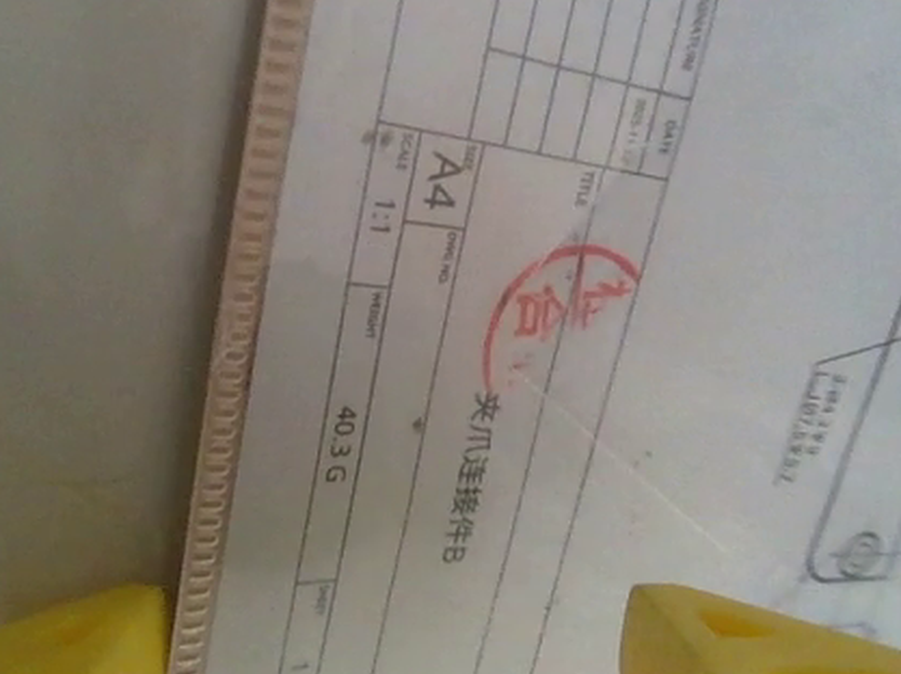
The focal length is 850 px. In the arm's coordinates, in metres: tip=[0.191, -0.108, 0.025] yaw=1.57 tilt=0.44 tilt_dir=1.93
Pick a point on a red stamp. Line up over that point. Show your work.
Red stamp: pixel (567, 290)
Where the gripper would land: (360, 568)
Offset right in the image ≈ 0.027 m
Offset up in the image ≈ 0.033 m
Image right, in the arm's axes = (cos(yaw), sin(yaw)) = (cos(1.57), sin(1.57)) = (0.001, 1.000)
Image up, in the arm's axes = (-sin(yaw), cos(yaw)) = (-1.000, 0.001)
Move = offset right × image right + offset up × image up = 0.027 × (0.001, 1.000) + 0.033 × (-1.000, 0.001) = (-0.033, 0.027) m
Target = tip + move = (0.191, -0.108) + (-0.033, 0.027) = (0.158, -0.081) m
Distance to move = √((-0.033)² + 0.027²) = 0.043 m
Lined up before the move (within 0.02 m)? 0.043 ≥ 0.02, so no
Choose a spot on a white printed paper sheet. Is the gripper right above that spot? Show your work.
White printed paper sheet: pixel (673, 275)
Where the gripper would land: (360, 568)
Offset right in the image ≈ 0.043 m
Offset up in the image ≈ 0.033 m
Image right, in the arm's axes = (cos(yaw), sin(yaw)) = (cos(1.57), sin(1.57)) = (0.001, 1.000)
Image up, in the arm's axes = (-sin(yaw), cos(yaw)) = (-1.000, 0.001)
Move = offset right × image right + offset up × image up = 0.043 × (0.001, 1.000) + 0.033 × (-1.000, 0.001) = (-0.033, 0.043) m
Target = tip + move = (0.191, -0.108) + (-0.033, 0.043) = (0.158, -0.065) m
Distance to move = √((-0.033)² + 0.043²) = 0.054 m
Lined up (within 0.02 m)? 0.054 ≥ 0.02, so no
